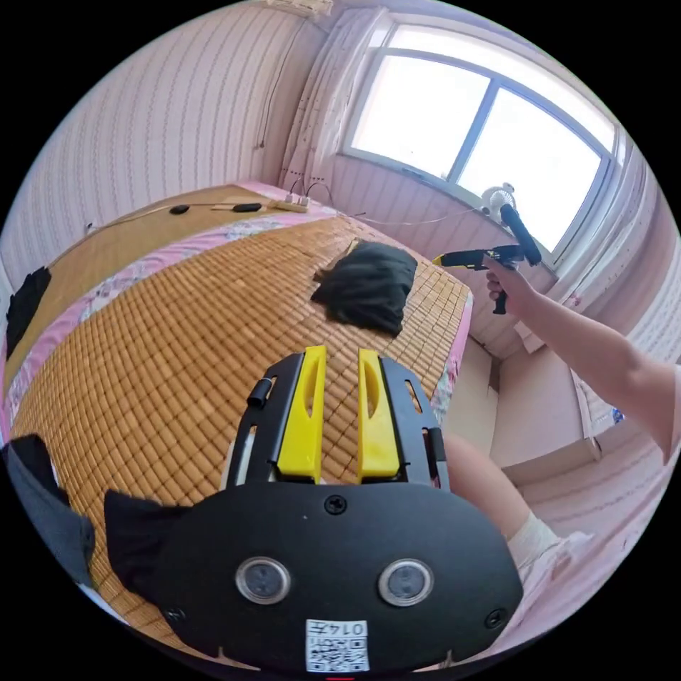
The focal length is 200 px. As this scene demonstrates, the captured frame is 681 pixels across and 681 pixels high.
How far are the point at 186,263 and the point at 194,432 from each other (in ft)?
1.696

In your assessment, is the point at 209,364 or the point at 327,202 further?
the point at 327,202

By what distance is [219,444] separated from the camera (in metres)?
0.258

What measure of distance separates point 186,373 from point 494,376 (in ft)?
6.003

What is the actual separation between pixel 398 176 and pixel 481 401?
5.560ft

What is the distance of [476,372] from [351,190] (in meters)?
1.700

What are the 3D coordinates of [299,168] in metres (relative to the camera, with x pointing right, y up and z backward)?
(-0.352, 1.461, -1.329)

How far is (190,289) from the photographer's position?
0.436 meters

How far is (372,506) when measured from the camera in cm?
4.4

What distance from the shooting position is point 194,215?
72.5cm

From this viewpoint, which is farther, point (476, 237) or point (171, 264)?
point (476, 237)

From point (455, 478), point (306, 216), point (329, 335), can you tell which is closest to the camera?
point (455, 478)

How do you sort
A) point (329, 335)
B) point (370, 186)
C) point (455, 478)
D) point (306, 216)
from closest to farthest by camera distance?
point (455, 478), point (329, 335), point (306, 216), point (370, 186)

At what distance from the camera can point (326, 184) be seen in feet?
4.505

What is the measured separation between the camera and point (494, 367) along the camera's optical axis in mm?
1375

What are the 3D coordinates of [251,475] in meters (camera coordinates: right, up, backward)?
(-0.030, -0.045, -0.055)

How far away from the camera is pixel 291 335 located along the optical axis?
0.423 meters

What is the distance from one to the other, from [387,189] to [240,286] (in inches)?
54.05

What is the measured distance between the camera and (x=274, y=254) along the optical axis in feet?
2.020

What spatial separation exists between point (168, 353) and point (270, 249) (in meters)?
0.466

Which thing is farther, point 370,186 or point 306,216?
point 370,186

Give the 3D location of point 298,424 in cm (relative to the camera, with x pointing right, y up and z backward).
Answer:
(-1.7, -3.3, -7.4)

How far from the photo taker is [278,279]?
1.758ft
